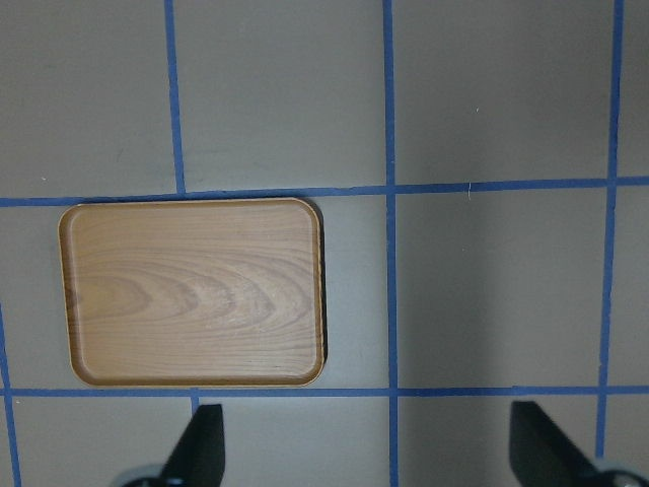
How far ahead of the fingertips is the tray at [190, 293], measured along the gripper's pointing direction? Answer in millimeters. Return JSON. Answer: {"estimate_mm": 394}
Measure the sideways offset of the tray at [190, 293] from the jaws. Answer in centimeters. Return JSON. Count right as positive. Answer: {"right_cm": -17.5}
